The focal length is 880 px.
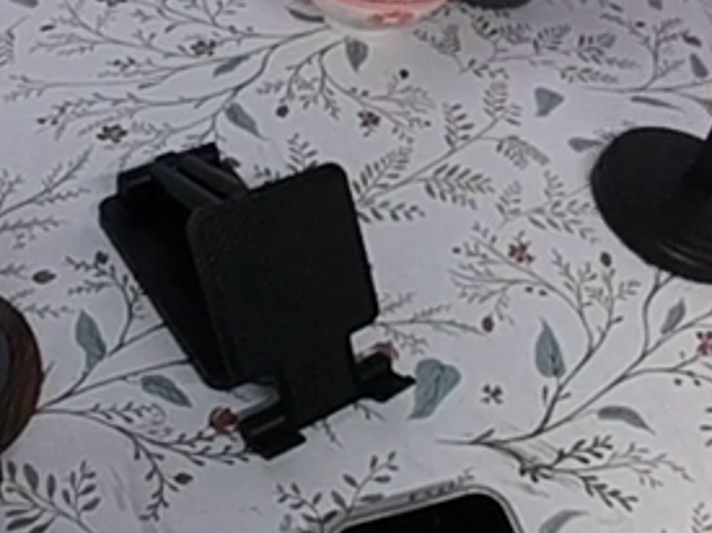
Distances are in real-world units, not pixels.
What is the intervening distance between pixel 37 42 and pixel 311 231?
0.246 m

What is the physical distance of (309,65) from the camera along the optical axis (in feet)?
1.640

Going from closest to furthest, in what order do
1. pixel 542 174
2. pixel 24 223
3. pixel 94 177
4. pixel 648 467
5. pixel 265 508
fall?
pixel 265 508 → pixel 648 467 → pixel 24 223 → pixel 94 177 → pixel 542 174

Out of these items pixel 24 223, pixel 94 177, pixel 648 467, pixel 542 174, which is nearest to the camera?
pixel 648 467

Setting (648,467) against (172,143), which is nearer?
(648,467)

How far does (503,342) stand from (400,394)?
6.5cm

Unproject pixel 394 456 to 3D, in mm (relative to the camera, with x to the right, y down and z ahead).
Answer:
(15, 76, 347)

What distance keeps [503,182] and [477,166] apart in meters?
0.016

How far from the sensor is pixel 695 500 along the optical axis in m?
0.355

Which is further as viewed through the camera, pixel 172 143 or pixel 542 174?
pixel 542 174

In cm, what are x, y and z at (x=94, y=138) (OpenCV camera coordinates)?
(-13.3, -6.4, 43.2)

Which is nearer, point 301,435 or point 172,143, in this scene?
point 301,435

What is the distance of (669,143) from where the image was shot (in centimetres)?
50.3

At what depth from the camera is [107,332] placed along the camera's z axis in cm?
36.0

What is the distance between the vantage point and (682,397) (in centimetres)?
39.1

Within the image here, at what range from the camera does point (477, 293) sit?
1.347 ft

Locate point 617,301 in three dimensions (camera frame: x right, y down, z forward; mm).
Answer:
(129, 18, 422)

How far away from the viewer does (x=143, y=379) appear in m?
0.349

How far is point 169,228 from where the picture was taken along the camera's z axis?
1.287ft

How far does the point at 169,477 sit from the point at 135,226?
122 millimetres

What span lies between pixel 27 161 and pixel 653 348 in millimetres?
318

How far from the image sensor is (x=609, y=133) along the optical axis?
1.674ft

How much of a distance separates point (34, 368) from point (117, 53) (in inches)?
8.49
